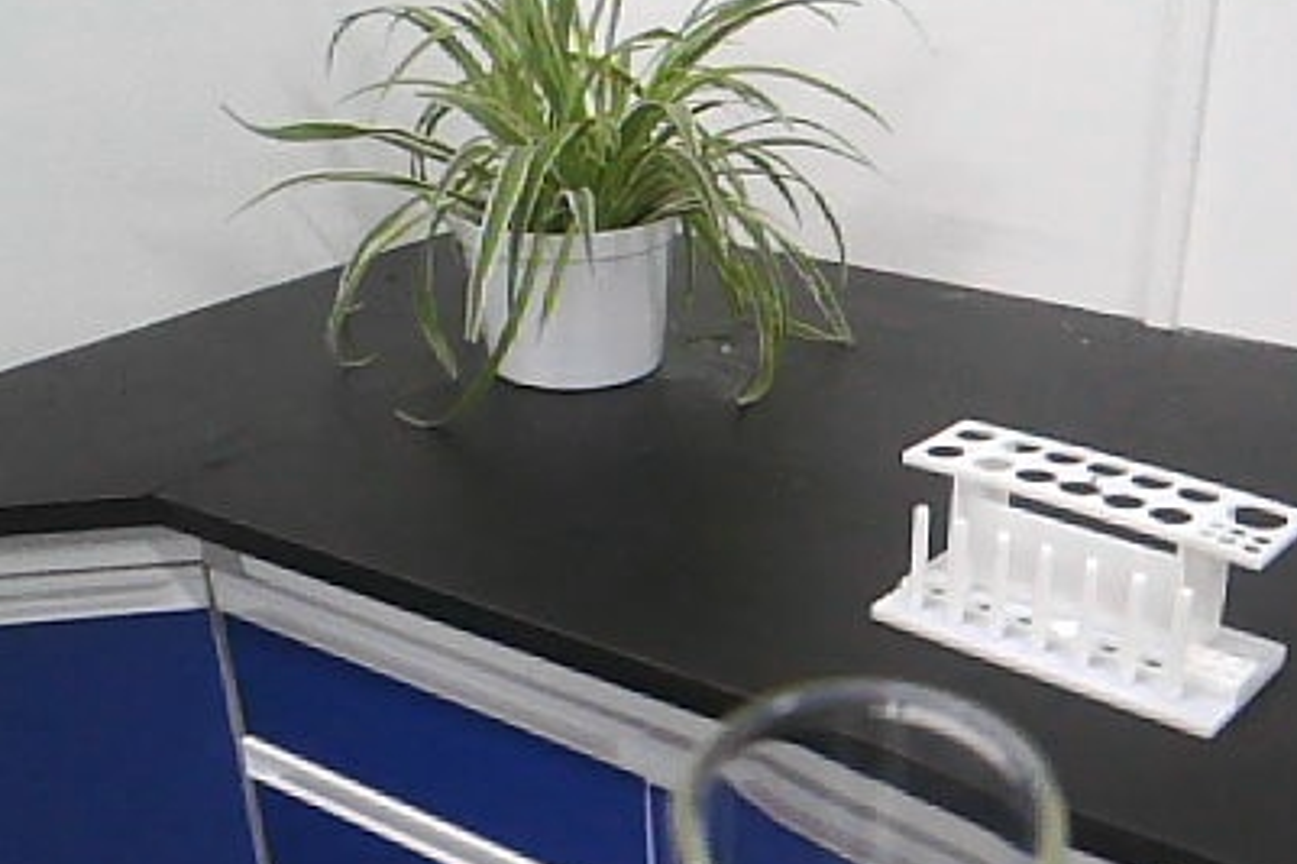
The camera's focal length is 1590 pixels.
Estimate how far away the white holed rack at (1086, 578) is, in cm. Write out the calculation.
True size ≈ 13.2 cm
Edge pixels: (1057, 683), (1121, 459)
Size in pixels = sqrt((1121 - 1057)^2 + (683 - 459)^2) = 233 px
Depth = focal length * true size / size in pixels = 1590 * 13.2 / 233 = 90.1 cm
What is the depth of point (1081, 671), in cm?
87.3
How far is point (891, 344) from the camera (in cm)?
136.7
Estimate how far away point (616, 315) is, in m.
1.233
